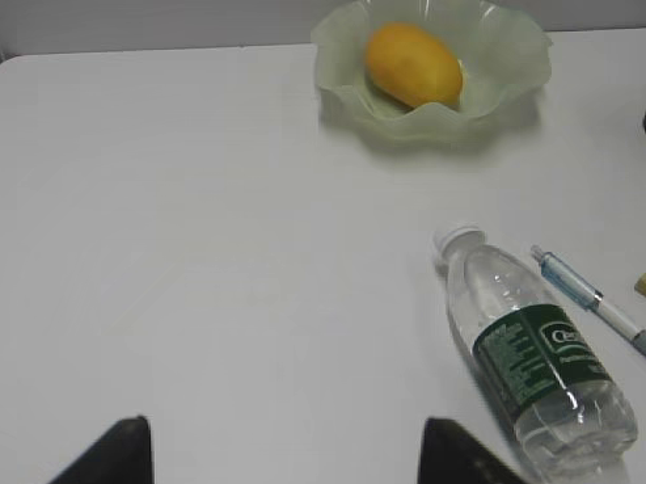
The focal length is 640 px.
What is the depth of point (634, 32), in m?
0.673
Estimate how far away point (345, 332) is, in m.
0.436
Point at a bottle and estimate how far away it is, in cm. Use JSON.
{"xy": [539, 360], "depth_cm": 35.4}
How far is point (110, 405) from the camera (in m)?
0.407
